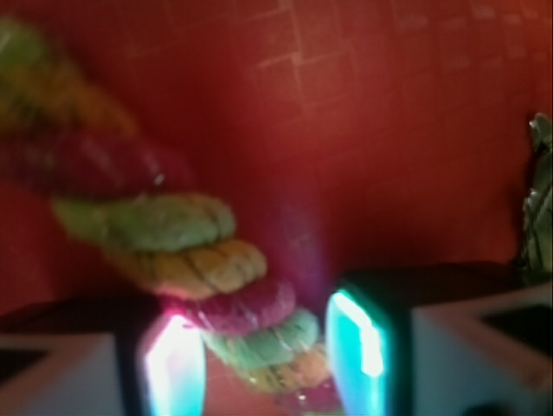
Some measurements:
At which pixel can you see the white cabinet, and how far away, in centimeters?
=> I can't see the white cabinet here.
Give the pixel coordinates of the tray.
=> column 389, row 130
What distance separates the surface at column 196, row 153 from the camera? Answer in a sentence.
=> The z-distance from the camera to the surface at column 196, row 153 is 5.2 centimetres.
